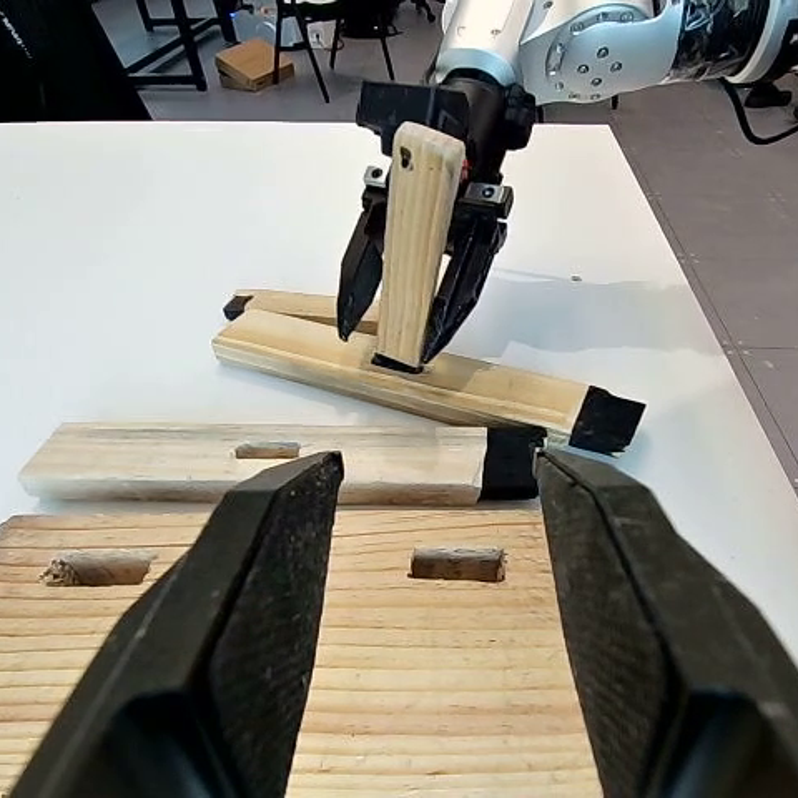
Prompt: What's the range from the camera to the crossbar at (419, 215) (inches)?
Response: 8.5

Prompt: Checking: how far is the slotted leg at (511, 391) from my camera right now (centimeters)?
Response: 26.4

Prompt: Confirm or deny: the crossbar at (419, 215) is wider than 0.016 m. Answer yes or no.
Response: yes

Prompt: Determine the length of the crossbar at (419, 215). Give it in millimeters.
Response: 99

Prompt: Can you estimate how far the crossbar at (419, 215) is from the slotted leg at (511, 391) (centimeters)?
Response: 9.9

